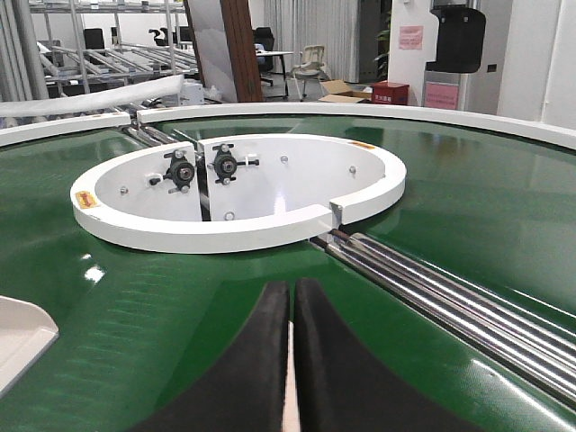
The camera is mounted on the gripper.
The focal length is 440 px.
The estimated depth of pixel (437, 316) from the camera is 496mm.
Pixel (32, 163) appears at a camera distance of 1103mm.
Looking through the camera, pixel (95, 158) is about 1126mm away.
